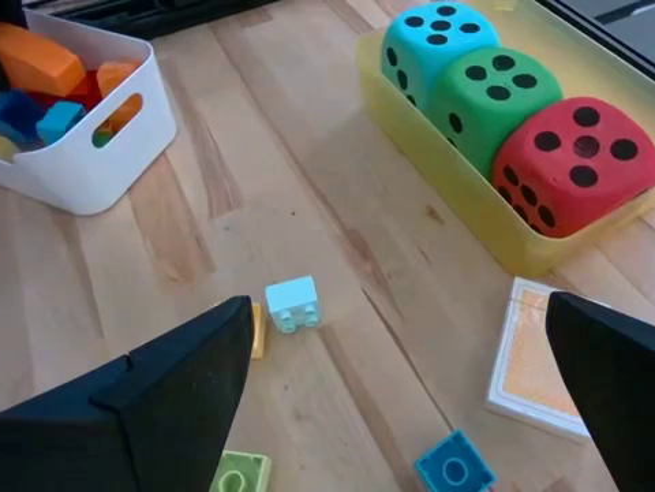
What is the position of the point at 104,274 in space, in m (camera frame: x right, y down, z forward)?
(-0.168, 0.021, 0.352)

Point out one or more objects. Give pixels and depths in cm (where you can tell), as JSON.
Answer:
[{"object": "pale blue block", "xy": [292, 305], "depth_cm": 28.9}, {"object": "green block", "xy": [236, 477]}]

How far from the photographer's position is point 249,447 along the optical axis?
0.899 ft

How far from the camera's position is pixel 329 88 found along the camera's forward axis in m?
0.453

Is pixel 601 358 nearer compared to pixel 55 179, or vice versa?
pixel 601 358

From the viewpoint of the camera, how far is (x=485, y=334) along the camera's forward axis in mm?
299

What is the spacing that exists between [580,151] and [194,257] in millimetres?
285

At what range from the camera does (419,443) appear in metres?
0.265

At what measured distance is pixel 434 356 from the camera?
0.964 feet

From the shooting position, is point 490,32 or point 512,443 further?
point 490,32

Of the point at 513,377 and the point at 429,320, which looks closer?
the point at 513,377

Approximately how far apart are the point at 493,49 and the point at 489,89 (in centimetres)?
4.8

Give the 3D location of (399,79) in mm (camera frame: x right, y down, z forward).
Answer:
(64, -147, 388)

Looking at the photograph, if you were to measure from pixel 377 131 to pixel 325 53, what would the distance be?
5.32 inches

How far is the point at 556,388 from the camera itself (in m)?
0.256

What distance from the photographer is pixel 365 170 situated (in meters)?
0.389

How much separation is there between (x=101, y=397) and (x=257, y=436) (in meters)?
0.234

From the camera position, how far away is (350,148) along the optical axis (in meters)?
0.405
